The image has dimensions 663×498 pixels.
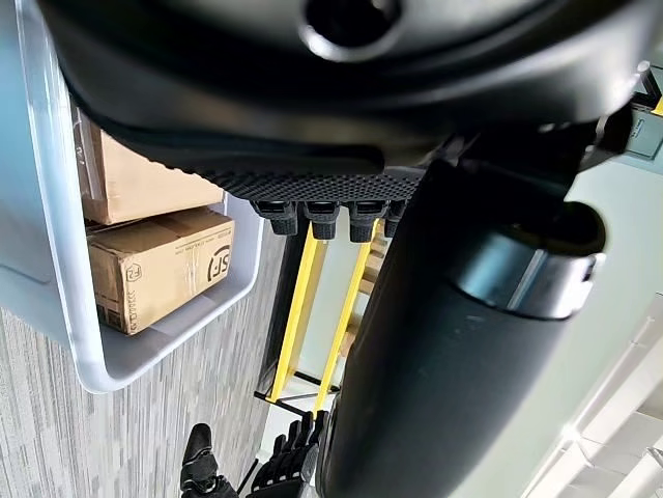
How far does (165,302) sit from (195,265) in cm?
7.9

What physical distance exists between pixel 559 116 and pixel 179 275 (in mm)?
574

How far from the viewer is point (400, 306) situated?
6.5 cm

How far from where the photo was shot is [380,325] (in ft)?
0.231

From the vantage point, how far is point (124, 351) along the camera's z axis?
1.510 feet

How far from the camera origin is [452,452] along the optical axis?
7.1 cm

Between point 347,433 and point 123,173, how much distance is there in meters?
0.483

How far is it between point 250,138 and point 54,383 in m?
1.141

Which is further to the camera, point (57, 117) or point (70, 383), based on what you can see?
point (70, 383)

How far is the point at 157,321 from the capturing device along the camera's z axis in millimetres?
525

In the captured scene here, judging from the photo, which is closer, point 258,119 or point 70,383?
point 258,119

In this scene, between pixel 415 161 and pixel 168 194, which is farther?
pixel 168 194

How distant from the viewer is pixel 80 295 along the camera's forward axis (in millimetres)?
333

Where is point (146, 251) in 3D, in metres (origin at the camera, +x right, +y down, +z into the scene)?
(-0.287, -0.018, 0.448)

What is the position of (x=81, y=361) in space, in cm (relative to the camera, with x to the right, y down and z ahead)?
(-31.2, 11.3, 36.6)

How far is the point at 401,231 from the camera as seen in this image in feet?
0.219

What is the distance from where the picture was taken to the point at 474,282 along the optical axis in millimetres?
58

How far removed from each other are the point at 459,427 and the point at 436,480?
0.054 feet

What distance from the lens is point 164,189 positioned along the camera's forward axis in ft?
1.596

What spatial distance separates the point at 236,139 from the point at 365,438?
2.78 inches

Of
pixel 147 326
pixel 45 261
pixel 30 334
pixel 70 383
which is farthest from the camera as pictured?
pixel 70 383

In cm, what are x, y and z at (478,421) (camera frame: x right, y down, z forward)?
(2.8, 3.4, 6.8)

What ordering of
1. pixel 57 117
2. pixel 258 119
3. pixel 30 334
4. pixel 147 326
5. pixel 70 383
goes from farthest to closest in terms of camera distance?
pixel 70 383 → pixel 30 334 → pixel 147 326 → pixel 57 117 → pixel 258 119
